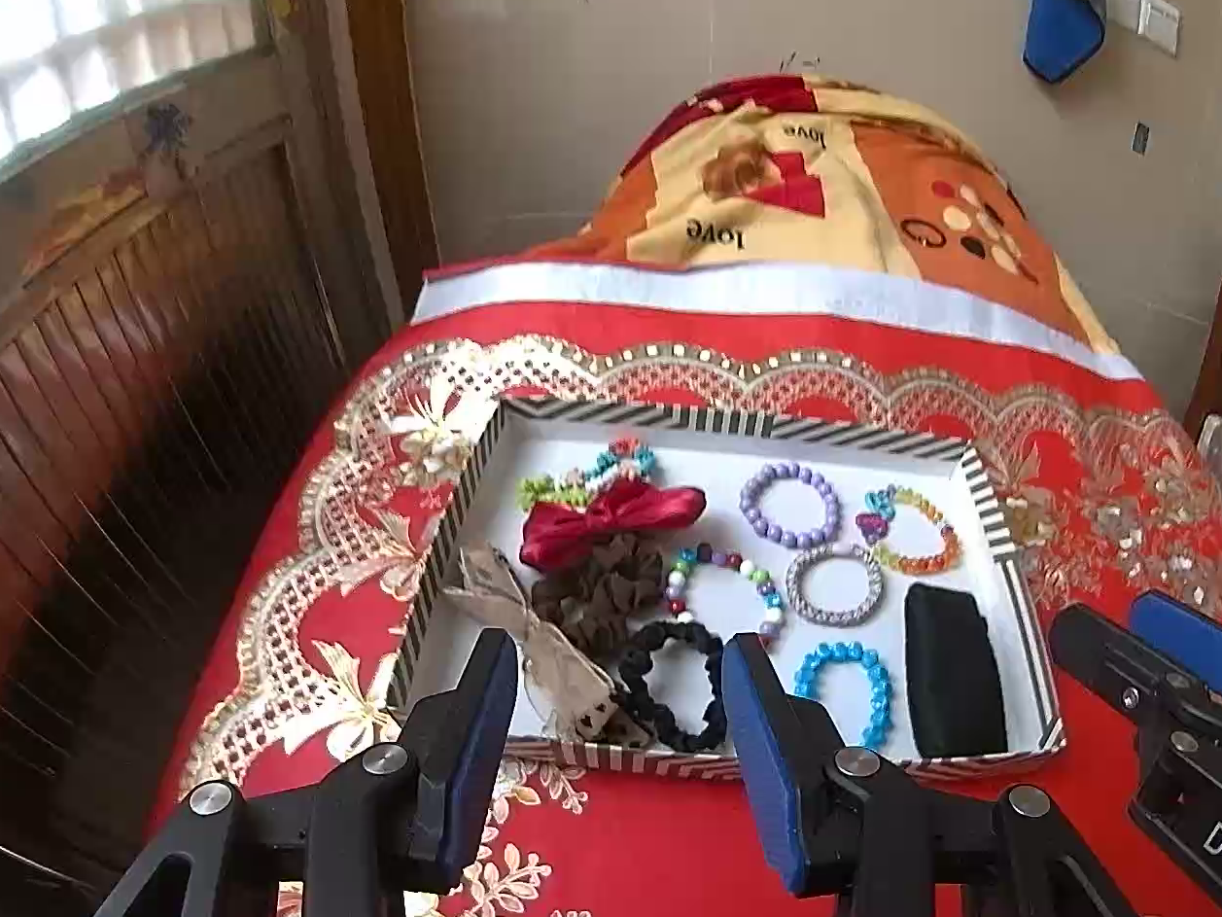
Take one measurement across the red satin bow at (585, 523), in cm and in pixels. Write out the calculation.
Actual size: about 10.1 cm
Edges: (522, 545), (691, 488)
Apparent size = sqrt((691 - 522)^2 + (545 - 488)^2) = 178 px
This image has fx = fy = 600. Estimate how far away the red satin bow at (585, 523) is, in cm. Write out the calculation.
Distance = focal length * actual size / apparent size = 600 * 10.1 / 178 = 34.0 cm
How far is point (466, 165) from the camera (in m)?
0.691
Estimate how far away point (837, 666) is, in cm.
29.4
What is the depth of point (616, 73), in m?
0.587
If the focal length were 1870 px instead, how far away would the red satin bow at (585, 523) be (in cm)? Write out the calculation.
Distance = focal length * actual size / apparent size = 1870 * 10.1 / 178 = 106.1 cm
